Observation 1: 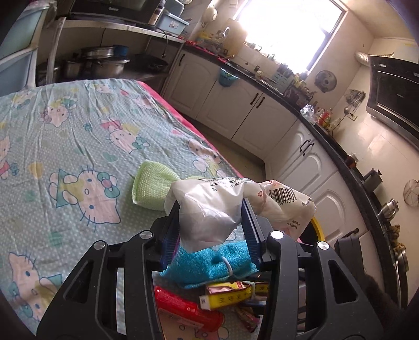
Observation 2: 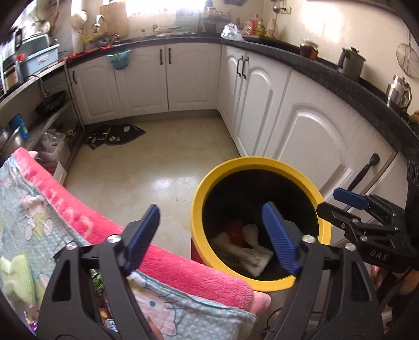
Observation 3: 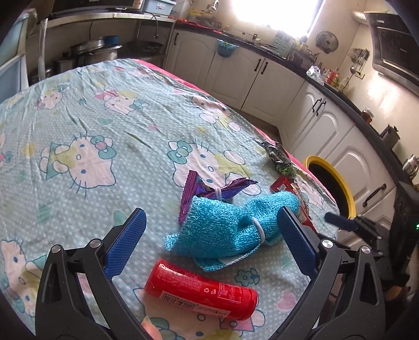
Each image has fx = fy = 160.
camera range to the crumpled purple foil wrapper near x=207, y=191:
0.5ft
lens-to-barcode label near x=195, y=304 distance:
0.3ft
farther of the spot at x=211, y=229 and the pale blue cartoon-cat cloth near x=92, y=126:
the pale blue cartoon-cat cloth near x=92, y=126
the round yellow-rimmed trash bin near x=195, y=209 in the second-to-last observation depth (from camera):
0.8ft
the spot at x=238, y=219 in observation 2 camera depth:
1.5ft
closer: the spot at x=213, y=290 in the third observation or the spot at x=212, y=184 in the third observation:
the spot at x=213, y=290 in the third observation
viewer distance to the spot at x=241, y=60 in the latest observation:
3.7ft
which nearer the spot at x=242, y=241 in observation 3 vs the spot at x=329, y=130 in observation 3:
the spot at x=242, y=241 in observation 3
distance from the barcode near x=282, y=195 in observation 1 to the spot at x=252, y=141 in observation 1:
4.9ft
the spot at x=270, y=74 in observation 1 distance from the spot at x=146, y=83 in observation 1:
4.5ft
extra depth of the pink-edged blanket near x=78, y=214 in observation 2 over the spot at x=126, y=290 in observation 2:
0.4ft
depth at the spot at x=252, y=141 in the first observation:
5.1ft
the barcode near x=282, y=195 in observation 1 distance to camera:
0.5ft
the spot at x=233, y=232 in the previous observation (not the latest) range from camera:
1.4ft
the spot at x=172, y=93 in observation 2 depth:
3.9ft
